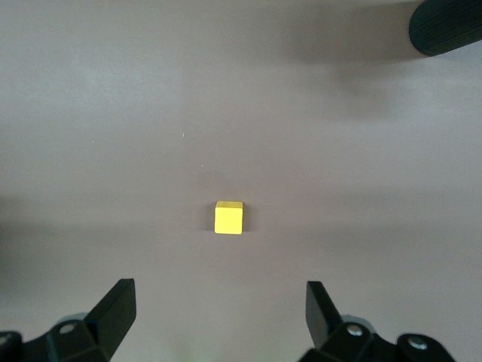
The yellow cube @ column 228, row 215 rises six centimetres from the table.
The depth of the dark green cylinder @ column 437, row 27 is forty-three centimetres.
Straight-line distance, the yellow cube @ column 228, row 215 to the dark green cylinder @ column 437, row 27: forty-four centimetres.
